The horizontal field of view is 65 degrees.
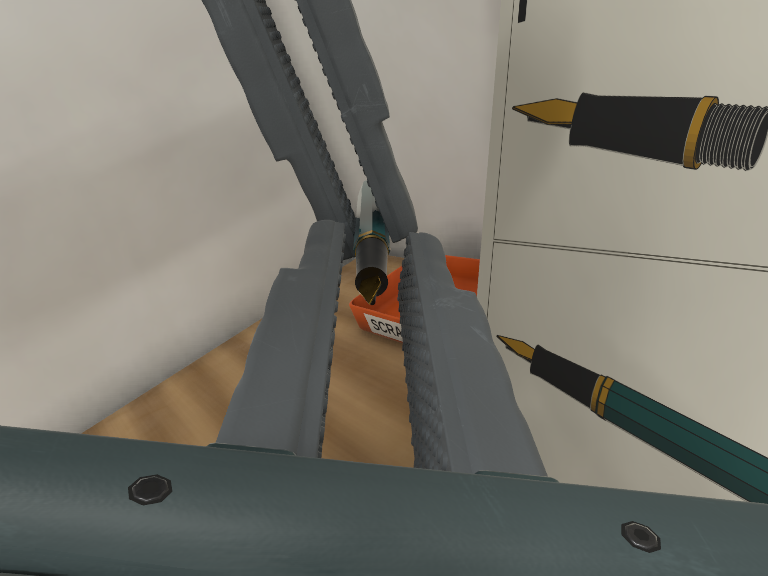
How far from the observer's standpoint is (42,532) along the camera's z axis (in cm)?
6.2

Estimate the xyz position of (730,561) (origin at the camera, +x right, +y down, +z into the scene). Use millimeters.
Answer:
(41, 33, 72)

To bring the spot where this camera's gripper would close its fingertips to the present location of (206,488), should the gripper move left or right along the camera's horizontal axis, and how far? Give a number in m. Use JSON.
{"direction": "left", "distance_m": 0.017}

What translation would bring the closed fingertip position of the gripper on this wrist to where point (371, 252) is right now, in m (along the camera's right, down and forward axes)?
(0.000, -0.002, -0.007)

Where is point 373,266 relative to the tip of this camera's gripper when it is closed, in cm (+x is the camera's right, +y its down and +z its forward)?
(0.1, 0.3, -1.9)

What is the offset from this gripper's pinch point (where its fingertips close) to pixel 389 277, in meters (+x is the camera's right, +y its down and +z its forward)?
(0.009, 0.000, 0.376)

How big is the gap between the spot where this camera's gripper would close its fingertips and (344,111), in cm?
5.3

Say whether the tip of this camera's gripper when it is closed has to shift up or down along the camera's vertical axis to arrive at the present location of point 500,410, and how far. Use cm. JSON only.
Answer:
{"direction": "down", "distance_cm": 3.3}

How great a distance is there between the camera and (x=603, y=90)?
0.259m

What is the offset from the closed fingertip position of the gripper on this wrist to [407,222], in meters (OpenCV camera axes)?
(0.013, -0.015, 0.020)

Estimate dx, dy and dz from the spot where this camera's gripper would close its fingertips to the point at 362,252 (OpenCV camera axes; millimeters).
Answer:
(-3, -2, -5)

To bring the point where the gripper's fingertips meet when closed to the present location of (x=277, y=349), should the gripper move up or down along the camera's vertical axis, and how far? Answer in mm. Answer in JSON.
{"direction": "down", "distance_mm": 22}

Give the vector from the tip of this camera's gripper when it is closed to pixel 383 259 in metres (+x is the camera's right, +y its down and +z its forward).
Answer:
(0.004, 0.000, -0.008)

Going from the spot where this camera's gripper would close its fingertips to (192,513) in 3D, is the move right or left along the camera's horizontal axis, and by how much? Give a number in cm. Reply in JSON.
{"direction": "left", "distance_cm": 1.7}

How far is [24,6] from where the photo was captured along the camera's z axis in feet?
1.781

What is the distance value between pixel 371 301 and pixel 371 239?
0.137 feet

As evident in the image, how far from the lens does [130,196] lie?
613 millimetres

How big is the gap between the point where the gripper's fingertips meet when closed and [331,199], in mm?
32
